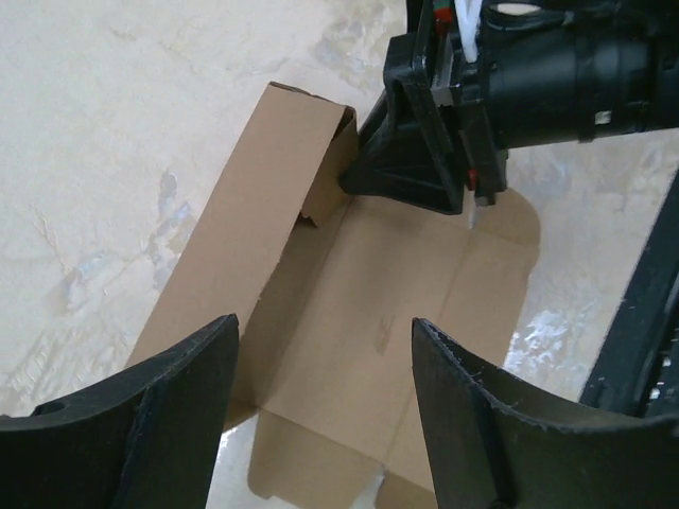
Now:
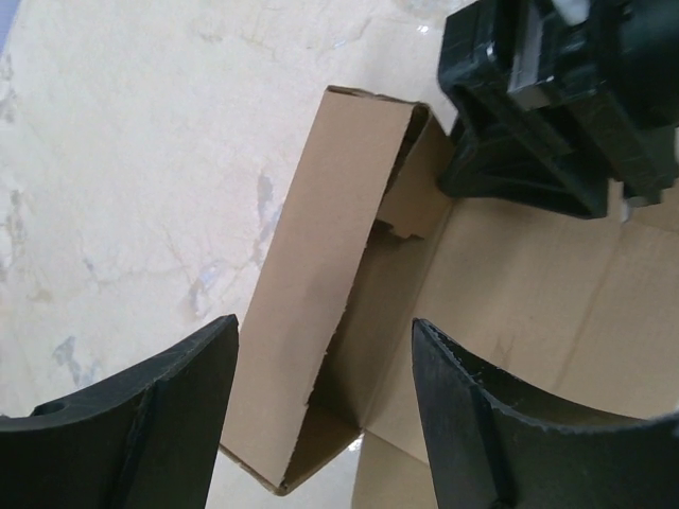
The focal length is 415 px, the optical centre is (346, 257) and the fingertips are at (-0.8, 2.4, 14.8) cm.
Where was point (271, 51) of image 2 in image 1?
[189, 63]
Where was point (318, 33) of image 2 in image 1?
[238, 59]
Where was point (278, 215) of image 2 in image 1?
[181, 211]
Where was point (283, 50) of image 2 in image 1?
[202, 65]
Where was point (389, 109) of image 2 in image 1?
[325, 107]
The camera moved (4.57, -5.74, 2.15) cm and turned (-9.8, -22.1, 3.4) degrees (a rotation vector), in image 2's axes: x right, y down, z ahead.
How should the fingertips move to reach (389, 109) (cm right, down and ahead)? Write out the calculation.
Match in image 1: (325, 107)
Lens distortion: small
Without the rotation = (325, 107) rotated by (9.8, 22.1, -3.4) degrees = (483, 5)
Disparity in y = 5 - 109 = -104 px
Pixels from centre = 5 - 257 = -252 px
Depth = (focal length × move down - pixels from centre × move ahead) / disparity = (415 × (-5.74) - (-252) × 2.15) / (-104) = (-2382.1 - (-541.8)) / (-104) = -1840.3 / (-104) = 17.7 cm
Right of the camera = (x - centre x) × depth / focal length = (389 - 346) × 17.7 / 415 = 1.8 cm
Down from the camera = (y - centre y) × depth / focal length = (109 - 257) × 17.7 / 415 = -6.3 cm
Offset = (right, down, depth) - fingertips = (1.8, -6.3, 17.7) - (-0.8, 2.4, 14.8) = (2.6, -8.7, 2.9) cm
Between the fingers? no
